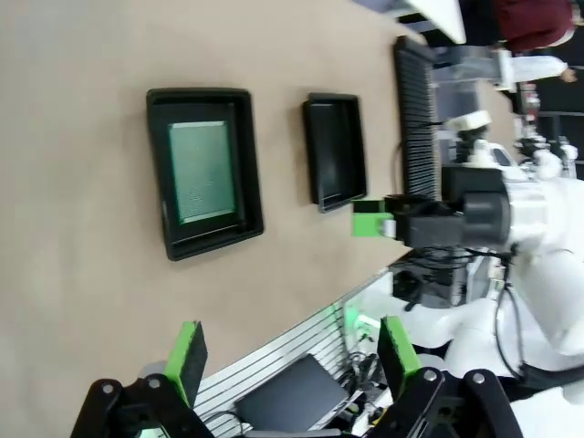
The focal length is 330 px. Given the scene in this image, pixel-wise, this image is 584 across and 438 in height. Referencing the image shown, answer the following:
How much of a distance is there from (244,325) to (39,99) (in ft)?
1.343

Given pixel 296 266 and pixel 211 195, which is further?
pixel 296 266

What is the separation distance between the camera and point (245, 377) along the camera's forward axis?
2.237ft

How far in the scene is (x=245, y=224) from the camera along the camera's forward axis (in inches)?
17.54

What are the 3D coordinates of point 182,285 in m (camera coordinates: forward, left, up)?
(0.403, 0.130, -0.075)

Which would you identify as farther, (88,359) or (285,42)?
(285,42)

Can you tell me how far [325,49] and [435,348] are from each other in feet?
2.662

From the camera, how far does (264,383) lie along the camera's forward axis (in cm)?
70.9

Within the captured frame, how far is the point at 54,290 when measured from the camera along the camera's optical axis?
0.916ft

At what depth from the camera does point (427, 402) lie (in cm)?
8.5

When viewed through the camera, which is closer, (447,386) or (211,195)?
(447,386)

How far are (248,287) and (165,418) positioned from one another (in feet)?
1.355

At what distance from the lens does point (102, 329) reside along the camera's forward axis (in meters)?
0.321

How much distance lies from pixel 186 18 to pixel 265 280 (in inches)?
15.85

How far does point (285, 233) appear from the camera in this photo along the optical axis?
0.542 metres

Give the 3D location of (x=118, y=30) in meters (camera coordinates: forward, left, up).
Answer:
(0.298, 0.190, 0.223)

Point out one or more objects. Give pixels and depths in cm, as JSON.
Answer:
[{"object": "bare tray", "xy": [334, 151], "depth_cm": 57.5}, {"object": "BCB", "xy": [201, 171], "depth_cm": 40.0}]

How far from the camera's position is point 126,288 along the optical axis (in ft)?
1.128
